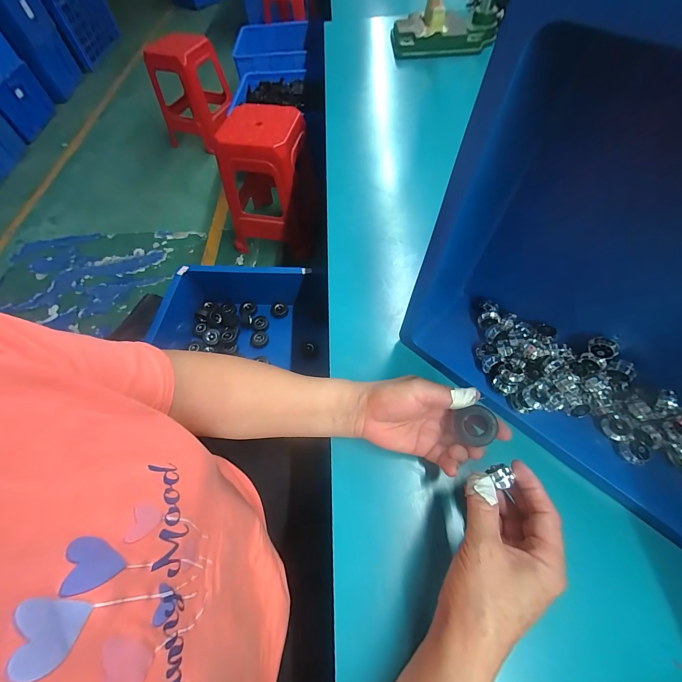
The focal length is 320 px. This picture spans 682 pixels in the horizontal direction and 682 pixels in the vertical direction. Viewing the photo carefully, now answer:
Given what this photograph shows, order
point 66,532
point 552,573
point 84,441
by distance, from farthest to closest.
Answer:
point 552,573, point 84,441, point 66,532

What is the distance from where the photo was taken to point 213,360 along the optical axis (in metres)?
0.338

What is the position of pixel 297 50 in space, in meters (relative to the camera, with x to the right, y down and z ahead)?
(-0.268, -1.812, 1.967)

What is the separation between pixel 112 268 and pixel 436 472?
1.985 metres

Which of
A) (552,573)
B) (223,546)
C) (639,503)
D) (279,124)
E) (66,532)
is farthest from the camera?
(279,124)

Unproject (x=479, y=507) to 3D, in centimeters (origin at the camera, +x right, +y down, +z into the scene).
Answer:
(10.6, 12.7, 24.0)

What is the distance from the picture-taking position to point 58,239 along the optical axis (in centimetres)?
204.9

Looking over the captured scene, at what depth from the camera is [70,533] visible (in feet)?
0.536

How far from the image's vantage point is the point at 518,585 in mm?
210

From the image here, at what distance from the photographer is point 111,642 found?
0.523 feet

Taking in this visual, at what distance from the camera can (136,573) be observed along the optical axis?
18.3 cm

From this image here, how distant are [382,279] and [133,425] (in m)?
0.341

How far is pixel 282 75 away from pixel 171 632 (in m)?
2.465

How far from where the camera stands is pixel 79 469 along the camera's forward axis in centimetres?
18.2

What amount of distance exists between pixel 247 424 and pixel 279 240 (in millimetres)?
1246

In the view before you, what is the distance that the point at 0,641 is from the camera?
0.126m

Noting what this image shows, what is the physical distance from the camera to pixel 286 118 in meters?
1.200

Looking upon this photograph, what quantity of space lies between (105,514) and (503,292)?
1.377 feet

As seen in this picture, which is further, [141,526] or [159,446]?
[159,446]

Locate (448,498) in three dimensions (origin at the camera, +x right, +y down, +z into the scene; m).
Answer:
(0.110, 0.160, 0.321)

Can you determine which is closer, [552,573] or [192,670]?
[192,670]

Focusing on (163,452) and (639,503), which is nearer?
(163,452)

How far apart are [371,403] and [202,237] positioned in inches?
63.55
